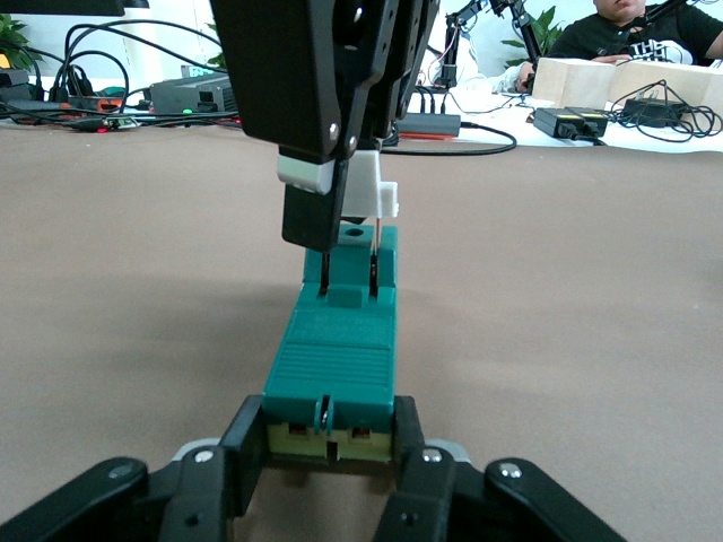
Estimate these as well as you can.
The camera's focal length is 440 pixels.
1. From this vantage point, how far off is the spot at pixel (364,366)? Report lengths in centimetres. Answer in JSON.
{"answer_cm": 15.3}
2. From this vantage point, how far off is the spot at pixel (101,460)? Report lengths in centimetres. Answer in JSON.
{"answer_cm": 15.1}
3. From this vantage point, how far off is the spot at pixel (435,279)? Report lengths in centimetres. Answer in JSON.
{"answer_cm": 26.6}
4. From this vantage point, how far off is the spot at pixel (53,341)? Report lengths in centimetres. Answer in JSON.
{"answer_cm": 20.6}
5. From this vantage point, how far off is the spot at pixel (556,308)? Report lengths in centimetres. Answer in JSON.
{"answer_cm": 23.9}
